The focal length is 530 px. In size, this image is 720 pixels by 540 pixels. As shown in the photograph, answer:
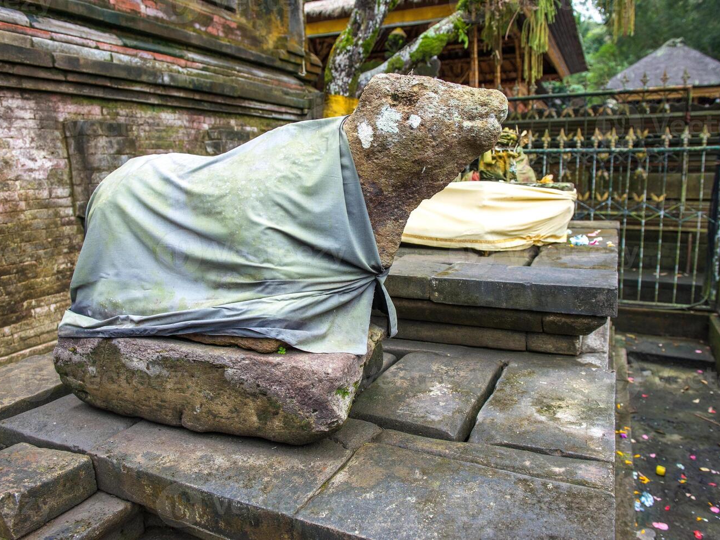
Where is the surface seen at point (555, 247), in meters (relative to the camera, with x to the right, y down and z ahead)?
(1.70, -0.19, 4.59)

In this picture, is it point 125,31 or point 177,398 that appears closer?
point 177,398

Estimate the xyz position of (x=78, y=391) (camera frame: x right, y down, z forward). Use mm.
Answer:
(-1326, 572, 2502)

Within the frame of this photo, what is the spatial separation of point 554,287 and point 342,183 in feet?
4.99

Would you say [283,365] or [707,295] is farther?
[707,295]

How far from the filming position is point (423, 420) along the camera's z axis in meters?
2.38

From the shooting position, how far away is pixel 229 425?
7.16ft

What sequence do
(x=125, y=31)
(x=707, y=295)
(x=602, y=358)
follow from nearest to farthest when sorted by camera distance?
1. (x=602, y=358)
2. (x=125, y=31)
3. (x=707, y=295)

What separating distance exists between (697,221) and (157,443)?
803cm

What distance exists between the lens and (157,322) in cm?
226

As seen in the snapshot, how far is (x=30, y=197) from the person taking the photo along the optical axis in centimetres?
394

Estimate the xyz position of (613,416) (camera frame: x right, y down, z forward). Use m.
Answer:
(1.16, 0.67, 2.43)

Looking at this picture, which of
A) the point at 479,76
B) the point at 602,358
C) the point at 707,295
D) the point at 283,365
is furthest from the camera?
the point at 479,76

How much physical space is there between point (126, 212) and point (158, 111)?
2940mm

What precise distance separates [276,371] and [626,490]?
2056 mm

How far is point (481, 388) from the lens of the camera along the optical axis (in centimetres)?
274

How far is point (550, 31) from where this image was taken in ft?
30.9

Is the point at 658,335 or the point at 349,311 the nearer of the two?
the point at 349,311

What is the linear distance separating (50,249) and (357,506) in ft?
11.3

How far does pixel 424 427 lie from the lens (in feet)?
7.65

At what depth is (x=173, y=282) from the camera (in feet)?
7.86

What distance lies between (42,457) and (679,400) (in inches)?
183

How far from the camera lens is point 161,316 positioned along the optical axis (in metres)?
2.25
